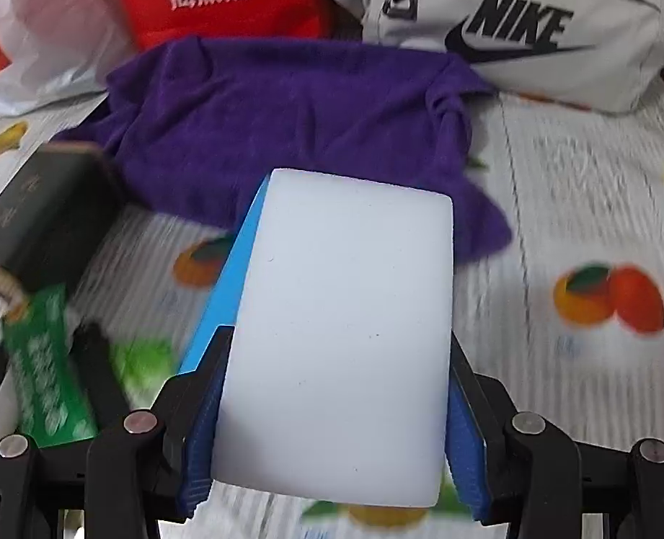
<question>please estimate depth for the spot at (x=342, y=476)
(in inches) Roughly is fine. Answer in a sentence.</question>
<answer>The spot at (x=342, y=476) is at a depth of 3 inches.</answer>
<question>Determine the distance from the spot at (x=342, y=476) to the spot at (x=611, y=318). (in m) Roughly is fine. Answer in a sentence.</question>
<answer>The real-world distance between the spot at (x=342, y=476) and the spot at (x=611, y=318) is approximately 0.22 metres.</answer>
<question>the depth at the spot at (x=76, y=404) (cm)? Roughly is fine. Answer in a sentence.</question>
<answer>The spot at (x=76, y=404) has a depth from the camera of 19 centimetres.</answer>
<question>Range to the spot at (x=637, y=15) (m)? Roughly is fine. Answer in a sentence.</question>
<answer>The spot at (x=637, y=15) sits 0.28 metres from the camera.</answer>
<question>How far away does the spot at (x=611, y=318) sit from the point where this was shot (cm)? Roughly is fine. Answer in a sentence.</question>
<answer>In camera coordinates, the spot at (x=611, y=318) has a depth of 23 centimetres.</answer>
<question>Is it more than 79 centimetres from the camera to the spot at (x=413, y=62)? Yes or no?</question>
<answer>No</answer>
